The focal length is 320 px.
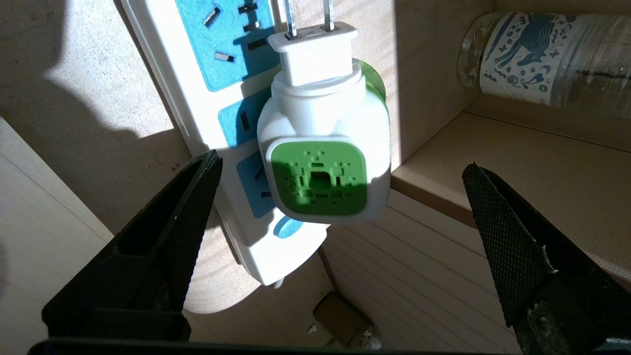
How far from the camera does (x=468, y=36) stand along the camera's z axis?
0.281 meters

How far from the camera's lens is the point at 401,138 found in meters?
0.273

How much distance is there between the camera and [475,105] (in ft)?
1.071

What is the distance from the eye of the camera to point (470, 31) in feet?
0.921
